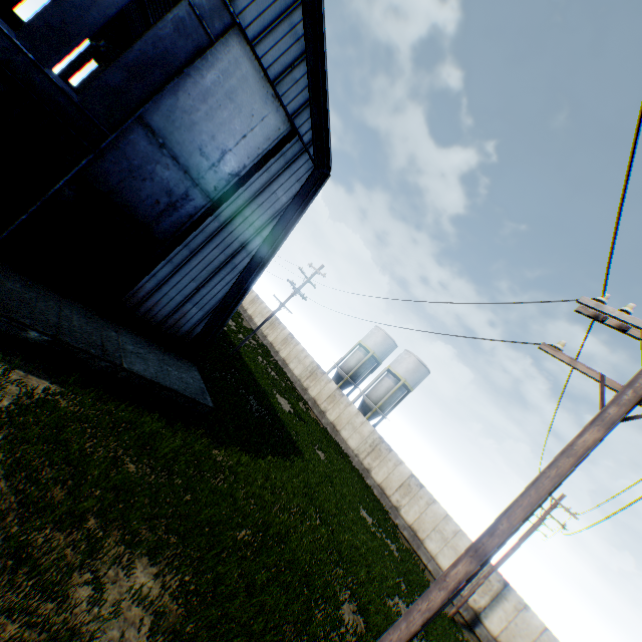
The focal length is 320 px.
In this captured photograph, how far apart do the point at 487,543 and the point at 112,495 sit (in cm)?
791

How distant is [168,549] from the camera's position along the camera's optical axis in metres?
7.31

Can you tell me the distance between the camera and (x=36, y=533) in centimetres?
573

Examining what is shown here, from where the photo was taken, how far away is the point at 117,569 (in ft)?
20.8

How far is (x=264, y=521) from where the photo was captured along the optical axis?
1130 cm

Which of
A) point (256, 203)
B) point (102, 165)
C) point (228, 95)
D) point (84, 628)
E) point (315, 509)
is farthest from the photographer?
point (315, 509)

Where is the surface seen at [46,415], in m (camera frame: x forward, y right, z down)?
(7.77, -6.64, 2.29)

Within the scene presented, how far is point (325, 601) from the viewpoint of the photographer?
10227 millimetres

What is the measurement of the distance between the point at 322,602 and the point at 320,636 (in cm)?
123

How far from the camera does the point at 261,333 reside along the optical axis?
44.0 metres

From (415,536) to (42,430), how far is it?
25726 millimetres

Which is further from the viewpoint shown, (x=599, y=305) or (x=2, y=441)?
(x=2, y=441)

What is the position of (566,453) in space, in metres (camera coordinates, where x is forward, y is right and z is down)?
(4.14, 3.16, 1.71)

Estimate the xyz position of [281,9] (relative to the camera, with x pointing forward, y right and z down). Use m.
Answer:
(10.86, -1.34, -10.54)

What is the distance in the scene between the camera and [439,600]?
3992 mm

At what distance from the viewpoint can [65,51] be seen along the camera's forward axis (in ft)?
28.6

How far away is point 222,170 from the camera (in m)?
12.4

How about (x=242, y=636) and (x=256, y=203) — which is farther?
(x=256, y=203)

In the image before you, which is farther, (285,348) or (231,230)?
(285,348)

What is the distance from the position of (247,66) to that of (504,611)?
31846mm

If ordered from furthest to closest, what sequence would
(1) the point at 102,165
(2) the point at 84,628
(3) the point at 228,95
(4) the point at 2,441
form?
(3) the point at 228,95
(1) the point at 102,165
(4) the point at 2,441
(2) the point at 84,628

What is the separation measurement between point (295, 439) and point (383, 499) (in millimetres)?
11436

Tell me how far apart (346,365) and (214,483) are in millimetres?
32677
